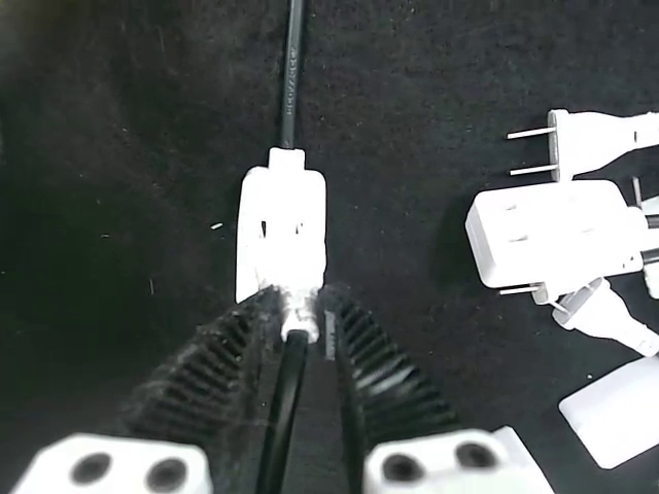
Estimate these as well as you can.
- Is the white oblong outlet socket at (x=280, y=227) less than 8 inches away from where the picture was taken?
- Yes
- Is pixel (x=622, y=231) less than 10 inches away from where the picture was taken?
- Yes
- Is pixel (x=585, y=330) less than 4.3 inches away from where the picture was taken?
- No
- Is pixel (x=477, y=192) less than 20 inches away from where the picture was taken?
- Yes
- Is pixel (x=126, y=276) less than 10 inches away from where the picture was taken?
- Yes
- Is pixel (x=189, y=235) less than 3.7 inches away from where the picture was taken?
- No
